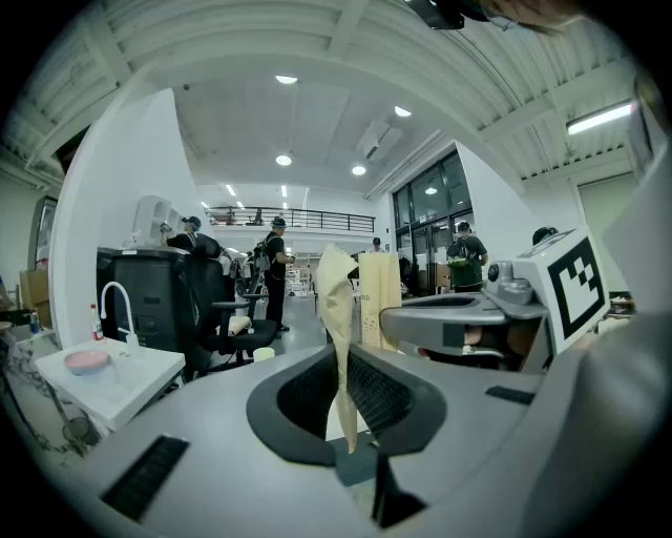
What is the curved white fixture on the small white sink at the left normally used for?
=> Running water
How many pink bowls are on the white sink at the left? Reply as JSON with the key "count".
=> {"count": 1}
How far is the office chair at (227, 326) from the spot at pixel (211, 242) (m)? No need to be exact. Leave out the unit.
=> 0.8
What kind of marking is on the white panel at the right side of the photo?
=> A black and white square-block marker
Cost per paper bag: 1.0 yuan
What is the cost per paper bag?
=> The cost per paper bag is 1.0 yuan.
